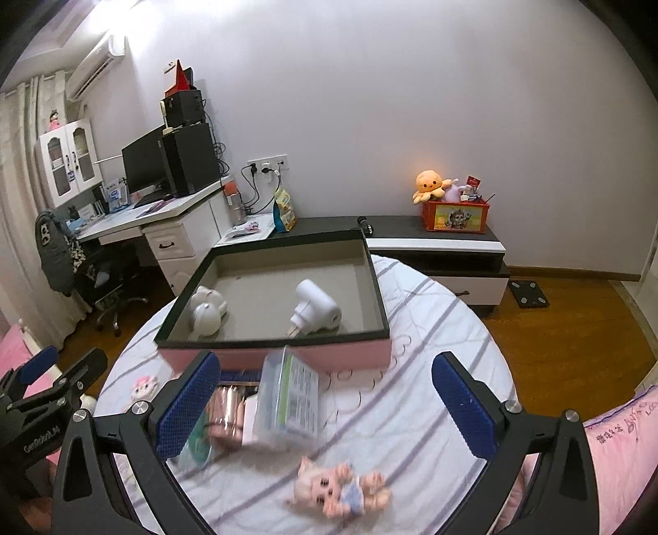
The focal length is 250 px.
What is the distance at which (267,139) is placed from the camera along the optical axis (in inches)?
48.90

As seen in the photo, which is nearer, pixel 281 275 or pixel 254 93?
pixel 281 275

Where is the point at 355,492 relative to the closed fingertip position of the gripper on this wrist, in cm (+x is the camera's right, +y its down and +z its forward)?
(2.2, 11.9, 1.0)

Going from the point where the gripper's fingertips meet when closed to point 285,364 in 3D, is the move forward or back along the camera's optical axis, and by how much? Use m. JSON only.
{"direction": "forward", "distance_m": 0.092}

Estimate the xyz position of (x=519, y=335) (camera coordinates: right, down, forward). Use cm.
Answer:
(103.2, 28.0, 103.2)

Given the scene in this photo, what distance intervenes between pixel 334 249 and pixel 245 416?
314mm

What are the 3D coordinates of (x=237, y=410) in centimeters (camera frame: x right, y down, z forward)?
(-8.3, 12.3, 21.1)

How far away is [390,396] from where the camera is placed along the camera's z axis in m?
0.24

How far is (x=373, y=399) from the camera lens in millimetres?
237

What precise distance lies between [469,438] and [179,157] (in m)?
1.41

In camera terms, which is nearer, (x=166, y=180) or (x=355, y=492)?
(x=355, y=492)

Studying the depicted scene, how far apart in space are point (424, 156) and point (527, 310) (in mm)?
1076

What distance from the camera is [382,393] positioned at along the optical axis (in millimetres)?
241

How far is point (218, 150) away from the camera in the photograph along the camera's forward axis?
1.31 m

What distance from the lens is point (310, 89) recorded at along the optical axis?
1.04 metres

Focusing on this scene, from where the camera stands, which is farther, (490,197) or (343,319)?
(490,197)

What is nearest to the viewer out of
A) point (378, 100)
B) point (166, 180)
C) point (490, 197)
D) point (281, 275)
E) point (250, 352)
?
point (250, 352)

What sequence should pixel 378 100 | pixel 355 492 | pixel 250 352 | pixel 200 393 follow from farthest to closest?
1. pixel 378 100
2. pixel 250 352
3. pixel 355 492
4. pixel 200 393

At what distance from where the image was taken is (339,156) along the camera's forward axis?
124.3 centimetres

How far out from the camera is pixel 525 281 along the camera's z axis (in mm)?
1326

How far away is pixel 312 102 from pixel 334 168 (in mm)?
396

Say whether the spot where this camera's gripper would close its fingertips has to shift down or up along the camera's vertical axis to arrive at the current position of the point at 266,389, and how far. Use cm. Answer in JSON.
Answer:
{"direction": "down", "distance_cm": 5.8}

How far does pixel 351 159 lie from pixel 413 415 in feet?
4.25

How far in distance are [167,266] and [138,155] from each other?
864mm

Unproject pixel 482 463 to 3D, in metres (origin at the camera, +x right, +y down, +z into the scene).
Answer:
(0.144, 0.165, 0.152)

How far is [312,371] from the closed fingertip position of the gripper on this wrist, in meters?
0.13

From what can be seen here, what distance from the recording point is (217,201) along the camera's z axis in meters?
1.29
